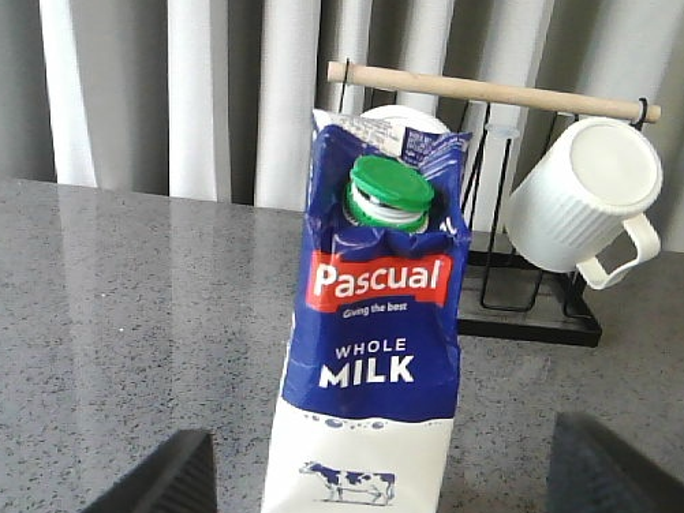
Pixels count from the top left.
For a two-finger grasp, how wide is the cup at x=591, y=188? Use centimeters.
9.8 centimeters
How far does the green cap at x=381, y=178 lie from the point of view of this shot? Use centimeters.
22.9 centimeters
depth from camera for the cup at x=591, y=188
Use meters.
0.436 meters
